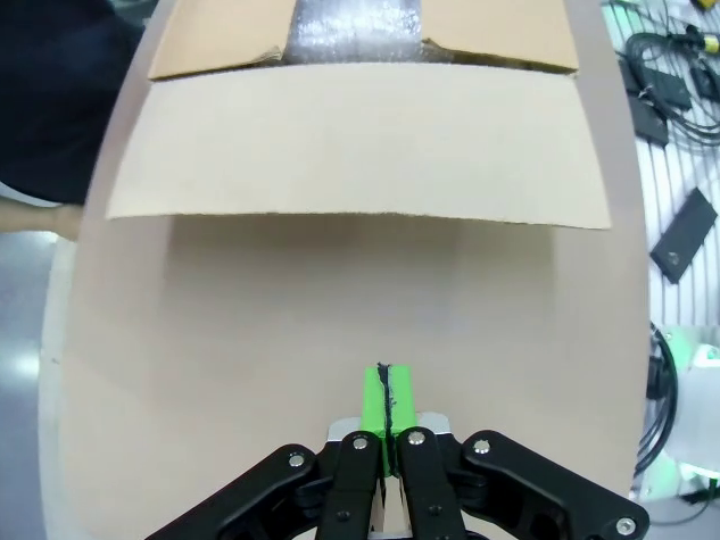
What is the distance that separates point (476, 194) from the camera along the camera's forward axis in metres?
0.23

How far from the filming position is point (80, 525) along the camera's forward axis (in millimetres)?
326

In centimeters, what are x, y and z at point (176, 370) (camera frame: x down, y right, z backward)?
(9.3, -17.0, -34.9)

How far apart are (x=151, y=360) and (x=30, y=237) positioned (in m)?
1.71

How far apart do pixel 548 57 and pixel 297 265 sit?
270 millimetres

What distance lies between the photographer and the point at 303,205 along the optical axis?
23.5 centimetres

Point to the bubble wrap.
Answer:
[355,21]

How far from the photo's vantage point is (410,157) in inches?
9.46

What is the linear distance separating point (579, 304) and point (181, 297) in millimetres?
363

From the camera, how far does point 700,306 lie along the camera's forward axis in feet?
1.43

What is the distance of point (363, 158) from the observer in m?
0.24

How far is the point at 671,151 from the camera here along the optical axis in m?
0.48

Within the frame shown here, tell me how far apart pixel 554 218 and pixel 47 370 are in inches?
71.65

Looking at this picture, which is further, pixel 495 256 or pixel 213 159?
pixel 495 256

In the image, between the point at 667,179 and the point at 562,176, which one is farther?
the point at 667,179

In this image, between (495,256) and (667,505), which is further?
(667,505)

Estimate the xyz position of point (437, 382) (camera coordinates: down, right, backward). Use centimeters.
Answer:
(9.3, 6.4, -32.6)

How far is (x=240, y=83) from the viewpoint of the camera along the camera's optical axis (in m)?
0.28
